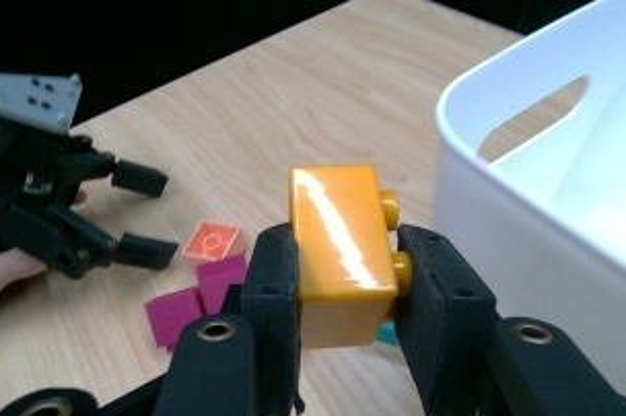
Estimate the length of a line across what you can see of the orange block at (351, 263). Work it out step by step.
Actual size ~ 4.8 cm
Edges: (343, 165), (358, 344)
Size in the image = sqrt((358 - 343)**2 + (344 - 165)**2) = 180 px
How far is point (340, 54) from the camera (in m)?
0.490
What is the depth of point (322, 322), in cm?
10.5
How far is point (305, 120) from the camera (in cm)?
42.2
